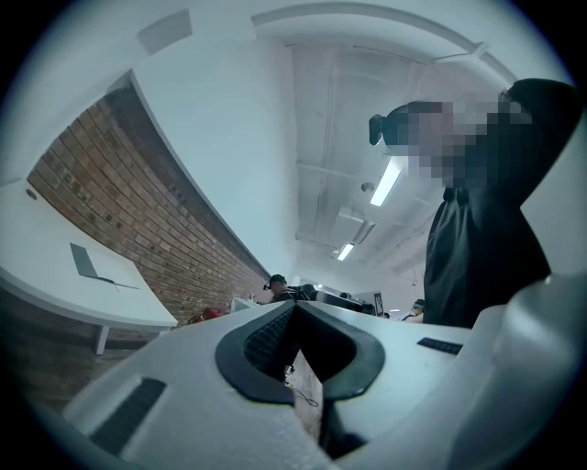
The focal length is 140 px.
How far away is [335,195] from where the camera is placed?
269.0 cm

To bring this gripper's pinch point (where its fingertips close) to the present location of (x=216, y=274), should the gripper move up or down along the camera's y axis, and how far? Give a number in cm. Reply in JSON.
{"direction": "down", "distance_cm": 44.9}

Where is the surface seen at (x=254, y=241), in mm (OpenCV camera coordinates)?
(-535, 146, 1873)

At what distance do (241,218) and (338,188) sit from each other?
192.7 centimetres

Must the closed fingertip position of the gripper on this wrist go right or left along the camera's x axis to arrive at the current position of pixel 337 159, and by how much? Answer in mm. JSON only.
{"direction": "right", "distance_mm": 694}

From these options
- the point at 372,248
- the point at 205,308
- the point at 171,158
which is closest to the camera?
the point at 171,158

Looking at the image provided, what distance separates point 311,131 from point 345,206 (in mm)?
1634

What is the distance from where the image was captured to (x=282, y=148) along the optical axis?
5.637 ft

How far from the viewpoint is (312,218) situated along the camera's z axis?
3.58 meters

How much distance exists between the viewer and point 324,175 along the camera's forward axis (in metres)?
2.42

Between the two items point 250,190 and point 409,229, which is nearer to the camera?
point 250,190

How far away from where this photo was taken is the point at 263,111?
109.3 cm

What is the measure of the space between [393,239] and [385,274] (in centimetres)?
216.6

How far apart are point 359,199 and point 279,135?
6.210 ft

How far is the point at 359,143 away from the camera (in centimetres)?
168.0

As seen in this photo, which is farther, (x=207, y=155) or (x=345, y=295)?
(x=207, y=155)

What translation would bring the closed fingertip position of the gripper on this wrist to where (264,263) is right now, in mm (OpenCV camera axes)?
(-538, 551, 2393)

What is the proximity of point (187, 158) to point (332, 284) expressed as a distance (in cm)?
509.3

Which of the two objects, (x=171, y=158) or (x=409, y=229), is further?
(x=409, y=229)

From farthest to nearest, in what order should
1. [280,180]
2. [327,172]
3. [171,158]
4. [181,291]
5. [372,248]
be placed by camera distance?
[372,248] → [327,172] → [280,180] → [181,291] → [171,158]

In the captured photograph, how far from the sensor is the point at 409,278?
165.77 inches

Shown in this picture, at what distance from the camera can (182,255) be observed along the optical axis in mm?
980

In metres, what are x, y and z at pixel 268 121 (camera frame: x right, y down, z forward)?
(-0.261, -1.152, 1.222)

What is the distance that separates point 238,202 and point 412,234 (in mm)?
3658

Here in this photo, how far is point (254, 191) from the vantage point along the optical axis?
1.49 meters

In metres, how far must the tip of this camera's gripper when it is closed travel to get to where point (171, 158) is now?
1.11

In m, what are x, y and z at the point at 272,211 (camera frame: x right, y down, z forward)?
(-0.318, -0.310, 2.137)
